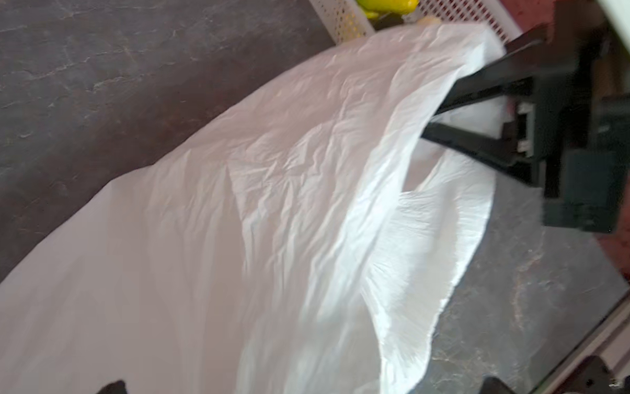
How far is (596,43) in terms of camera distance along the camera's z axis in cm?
15.6

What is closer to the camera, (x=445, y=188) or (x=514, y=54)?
(x=514, y=54)

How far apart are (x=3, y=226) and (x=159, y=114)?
0.628ft

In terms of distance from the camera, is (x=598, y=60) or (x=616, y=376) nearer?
(x=598, y=60)

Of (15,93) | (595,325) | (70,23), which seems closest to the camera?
(15,93)

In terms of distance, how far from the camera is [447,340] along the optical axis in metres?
0.437

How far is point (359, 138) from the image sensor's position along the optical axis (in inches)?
6.90

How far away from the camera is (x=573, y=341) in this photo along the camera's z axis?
0.498 metres

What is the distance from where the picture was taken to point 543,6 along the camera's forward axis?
1.989 ft

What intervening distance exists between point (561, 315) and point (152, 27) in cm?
67.9

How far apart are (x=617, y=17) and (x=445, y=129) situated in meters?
0.086

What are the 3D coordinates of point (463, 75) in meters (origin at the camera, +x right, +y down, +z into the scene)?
(0.077, -0.059, 0.186)

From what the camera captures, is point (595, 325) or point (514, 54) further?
point (595, 325)

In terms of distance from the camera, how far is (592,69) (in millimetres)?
152

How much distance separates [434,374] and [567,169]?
33.6cm

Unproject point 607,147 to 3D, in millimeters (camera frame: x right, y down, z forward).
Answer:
(112, -18, 139)

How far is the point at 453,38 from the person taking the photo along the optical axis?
7.55 inches

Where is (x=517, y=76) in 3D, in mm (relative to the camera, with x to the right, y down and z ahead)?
(90, -50, 161)

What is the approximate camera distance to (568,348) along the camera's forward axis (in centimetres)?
49.1

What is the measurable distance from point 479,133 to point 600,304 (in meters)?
0.504

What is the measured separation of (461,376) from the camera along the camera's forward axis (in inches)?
16.77

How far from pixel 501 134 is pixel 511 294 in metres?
0.370

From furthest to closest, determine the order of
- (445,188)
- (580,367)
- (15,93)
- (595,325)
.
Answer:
(595,325) > (580,367) > (15,93) > (445,188)
